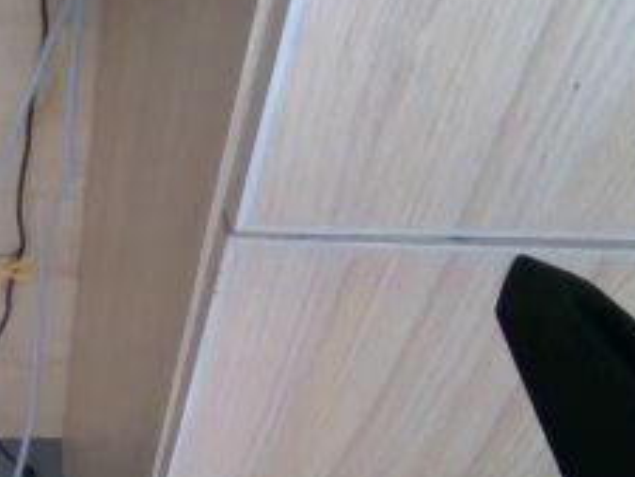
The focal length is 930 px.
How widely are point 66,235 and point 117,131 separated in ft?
1.082

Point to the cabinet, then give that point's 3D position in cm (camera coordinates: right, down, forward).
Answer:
(596, 80), at (9.5, -5.4, 36.5)

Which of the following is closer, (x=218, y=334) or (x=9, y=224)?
(x=218, y=334)

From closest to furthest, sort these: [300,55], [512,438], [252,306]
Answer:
1. [300,55]
2. [252,306]
3. [512,438]

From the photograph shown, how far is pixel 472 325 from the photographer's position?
0.450 m

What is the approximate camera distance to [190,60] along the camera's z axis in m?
0.420

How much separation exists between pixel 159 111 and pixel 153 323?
0.374 feet

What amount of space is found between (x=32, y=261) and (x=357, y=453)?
1.848ft

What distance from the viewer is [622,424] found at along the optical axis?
0.112 m

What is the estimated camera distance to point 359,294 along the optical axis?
421 mm

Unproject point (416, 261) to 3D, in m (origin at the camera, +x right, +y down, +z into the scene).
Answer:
(0.039, 0.011, 0.412)

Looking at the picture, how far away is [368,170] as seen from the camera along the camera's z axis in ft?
1.222

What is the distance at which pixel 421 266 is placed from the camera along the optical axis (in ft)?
1.363

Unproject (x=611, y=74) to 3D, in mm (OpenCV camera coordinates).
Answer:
(99, -56, 364)

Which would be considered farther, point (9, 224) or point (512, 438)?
point (9, 224)

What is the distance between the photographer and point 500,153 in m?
0.380

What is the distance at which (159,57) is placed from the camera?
1.605 feet

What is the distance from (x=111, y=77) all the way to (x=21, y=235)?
0.318 meters
